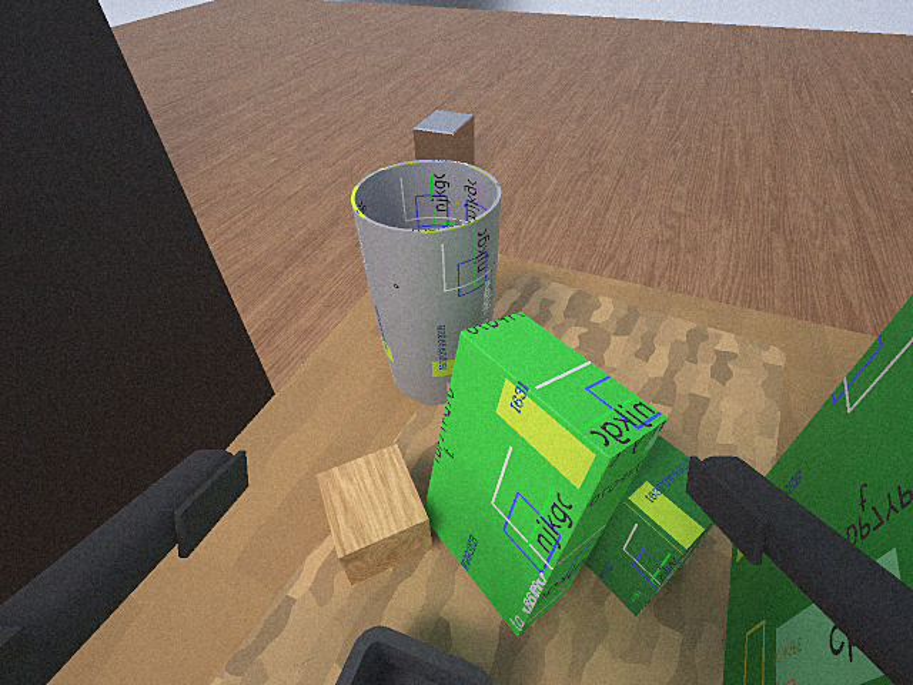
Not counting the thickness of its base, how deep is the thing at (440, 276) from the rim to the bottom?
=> About 0.13 m.
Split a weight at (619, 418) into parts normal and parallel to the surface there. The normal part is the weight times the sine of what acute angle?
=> About 76°.
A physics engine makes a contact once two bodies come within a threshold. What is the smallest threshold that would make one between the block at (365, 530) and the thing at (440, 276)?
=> About 0.05 m.
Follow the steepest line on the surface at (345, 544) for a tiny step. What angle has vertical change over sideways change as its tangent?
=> About 1°.
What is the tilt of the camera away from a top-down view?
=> About 46°.
